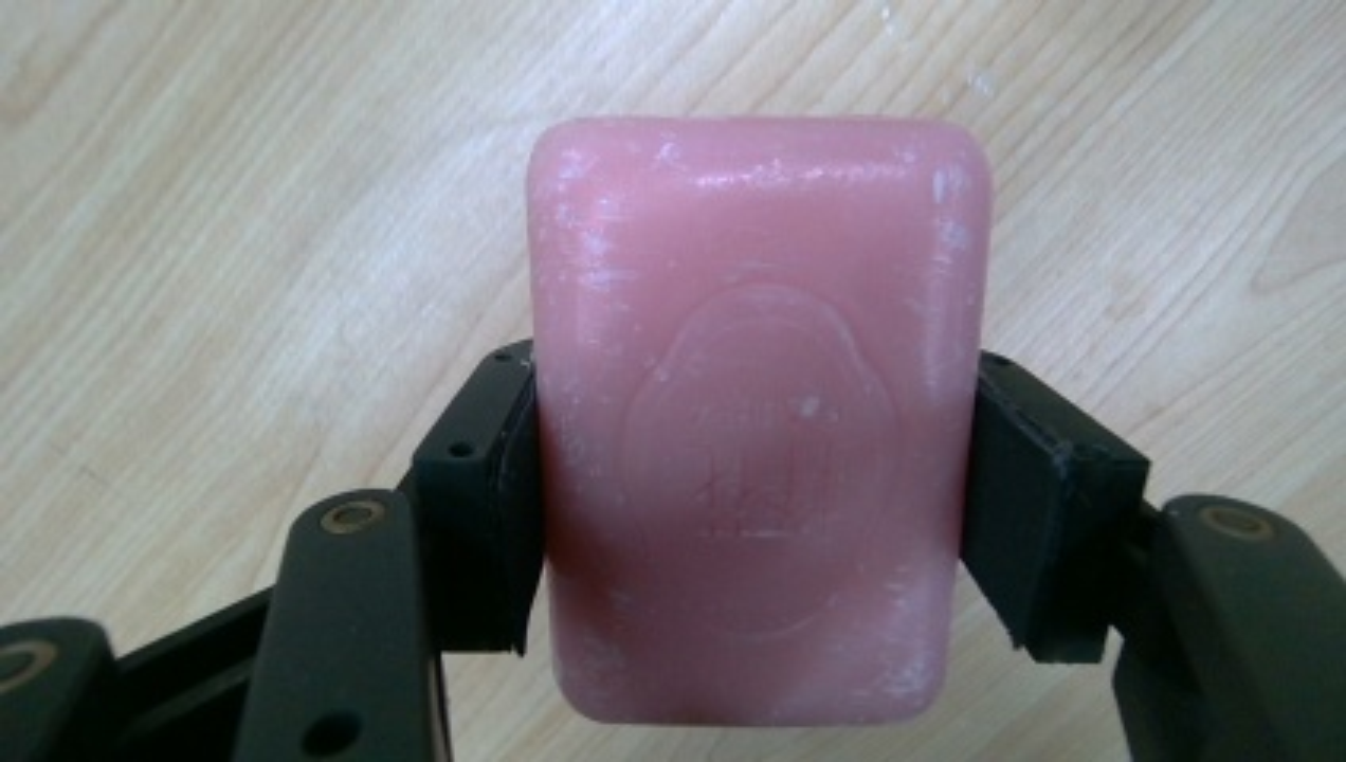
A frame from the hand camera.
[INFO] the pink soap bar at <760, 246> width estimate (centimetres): 5.0
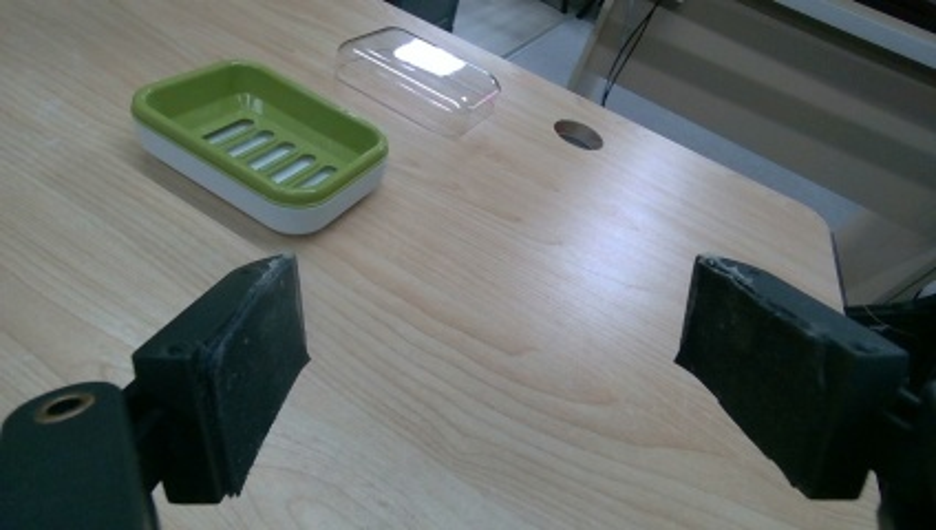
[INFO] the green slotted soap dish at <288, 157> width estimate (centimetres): 13.4
